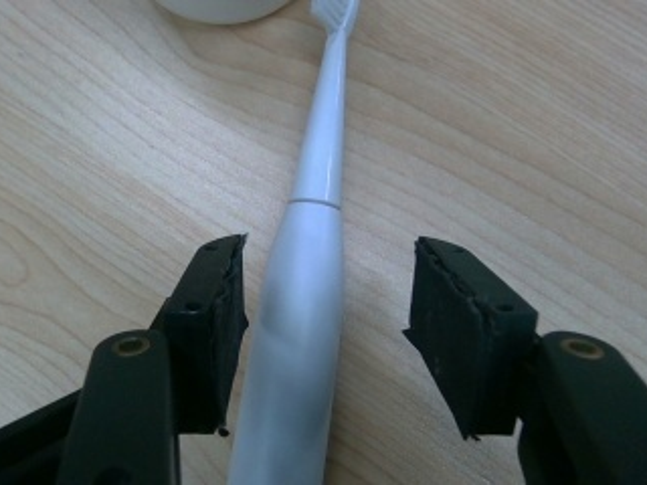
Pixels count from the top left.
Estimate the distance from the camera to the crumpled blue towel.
No crumpled blue towel in this image
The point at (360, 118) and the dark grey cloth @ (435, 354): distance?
Dark grey cloth not visible
Let me know the depth of the point at (87, 25).
14.9 centimetres
The toothbrush — depth?
13.7 centimetres
The point at (89, 65) is how far from the camera?
14.6 centimetres
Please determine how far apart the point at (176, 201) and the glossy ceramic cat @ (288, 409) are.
Not in view
